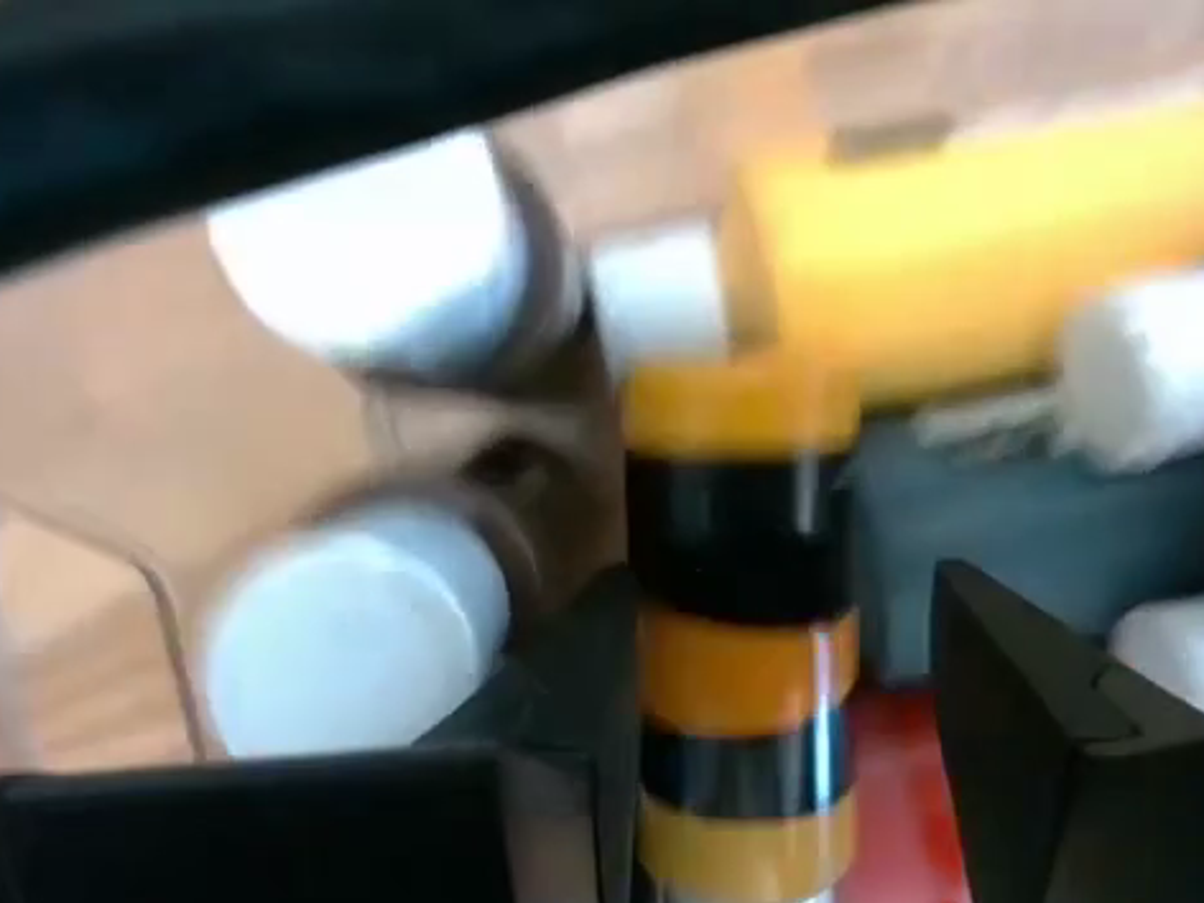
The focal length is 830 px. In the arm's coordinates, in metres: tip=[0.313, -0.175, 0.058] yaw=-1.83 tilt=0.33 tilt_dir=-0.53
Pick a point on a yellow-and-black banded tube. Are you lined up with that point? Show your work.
Yellow-and-black banded tube: at (735, 600)
Spot straight below the gripper: (778, 611)
Offset right in the picture ~ -0.007 m
Offset up in the picture ~ 0.002 m
Picture right, in the arm's axes = (cos(yaw), sin(yaw)) = (cos(-1.83), sin(-1.83)) = (-0.256, -0.967)
Picture up, in the arm's axes = (-sin(yaw), cos(yaw)) = (0.967, -0.256)
Move = offset right * picture right + offset up * picture up = -0.007 * (-0.256, -0.967) + 0.002 * (0.967, -0.256) = (0.004, 0.006) m
Goal = tip + move = (0.313, -0.175) + (0.004, 0.006) = (0.317, -0.169) m
Distance to move = sqrt(0.004**2 + 0.006**2) = 0.007 m
Lined up (within 0.02 m)? 0.007 < 0.02, so yes
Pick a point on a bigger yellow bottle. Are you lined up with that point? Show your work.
Bigger yellow bottle: at (1105, 177)
Spot straight below the gripper: (778, 611)
Offset right in the picture ~ 0.048 m
Offset up in the picture ~ 0.059 m
Picture right, in the arm's axes = (cos(yaw), sin(yaw)) = (cos(-1.83), sin(-1.83)) = (-0.256, -0.967)
Picture up, in the arm's axes = (-sin(yaw), cos(yaw)) = (0.967, -0.256)
Move = offset right * picture right + offset up * picture up = 0.048 * (-0.256, -0.967) + 0.059 * (0.967, -0.256) = (0.045, -0.062) m
Goal = tip + move = (0.313, -0.175) + (0.045, -0.062) = (0.358, -0.237) m
Distance to move = sqrt(0.045**2 + (-0.062)**2) = 0.077 m
Lined up (within 0.02 m)? 0.077 >= 0.02, so no
